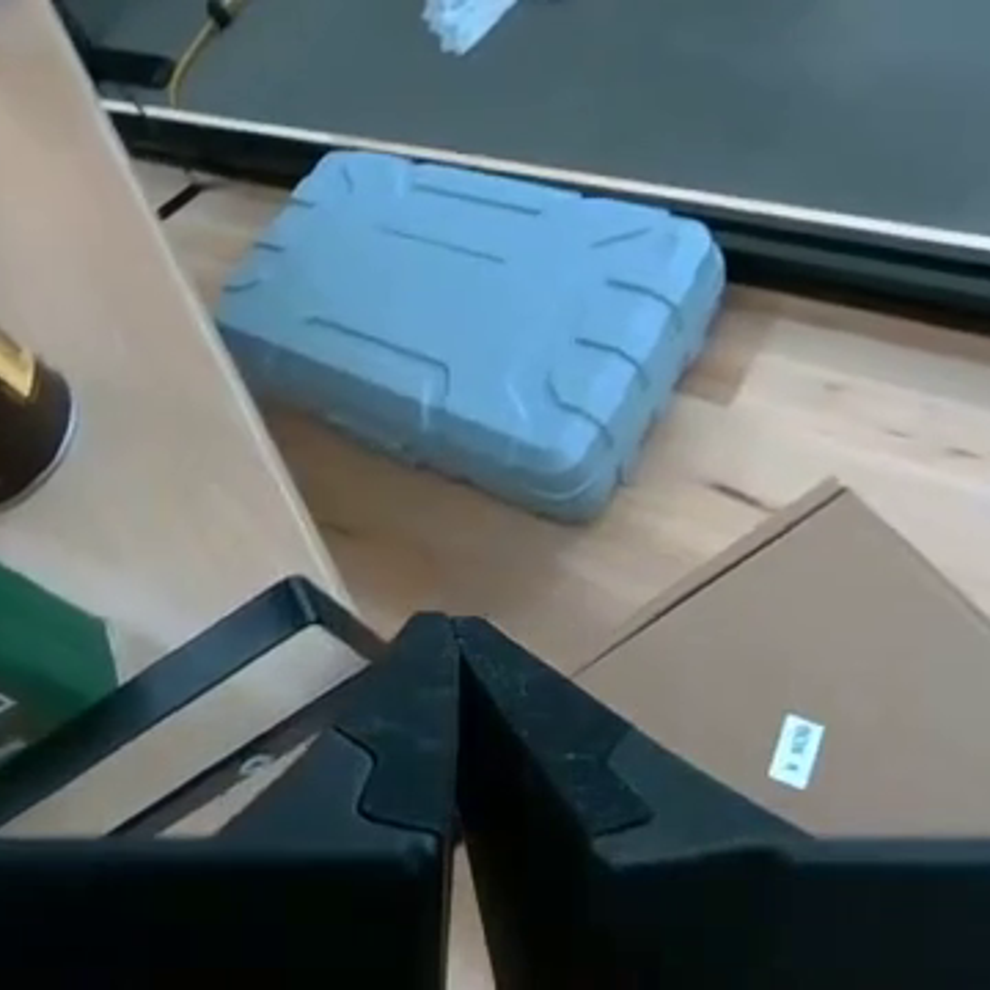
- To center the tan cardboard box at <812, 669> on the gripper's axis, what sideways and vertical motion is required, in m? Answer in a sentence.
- The in-plane displacement from the gripper axis to the tan cardboard box at <812, 669> amounts to 0.109 meters right and 0.071 meters down.
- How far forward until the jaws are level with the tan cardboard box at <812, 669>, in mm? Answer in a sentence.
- The forward distance from the fingertips along the approach axis to the tan cardboard box at <812, 669> is 113 millimeters.
